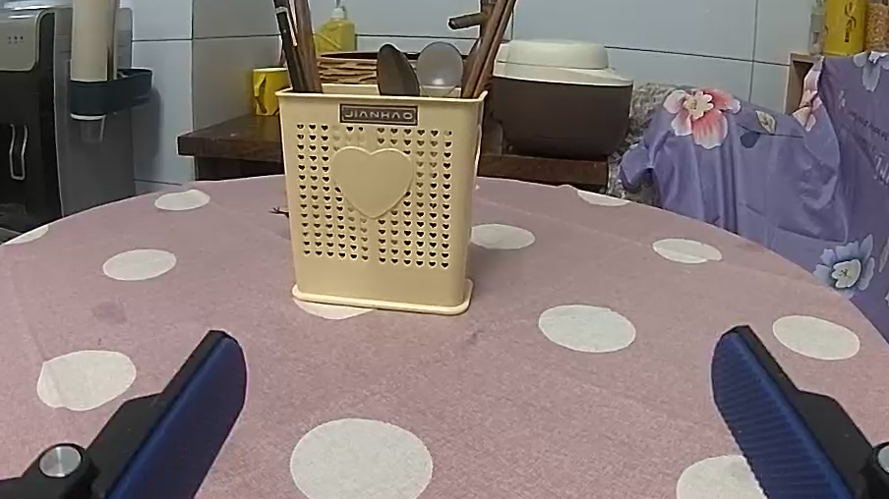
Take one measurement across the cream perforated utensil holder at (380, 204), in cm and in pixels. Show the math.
Actual size ≈ 13.1 cm
Edge pixels: (287, 192), (471, 203)
Size in pixels = √((471 − 287)² + (203 − 192)²) = 184 px
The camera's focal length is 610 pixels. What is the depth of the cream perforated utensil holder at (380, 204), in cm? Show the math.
Depth = focal length × actual size ÷ size in pixels = 610 × 13.1 ÷ 184 = 43.4 cm
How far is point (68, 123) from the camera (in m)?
0.916
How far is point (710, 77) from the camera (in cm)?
137.4
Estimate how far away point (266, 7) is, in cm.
137.8
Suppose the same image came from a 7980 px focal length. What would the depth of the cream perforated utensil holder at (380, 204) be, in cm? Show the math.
Depth = focal length × actual size ÷ size in pixels = 7980 × 13.1 ÷ 184 = 568.1 cm
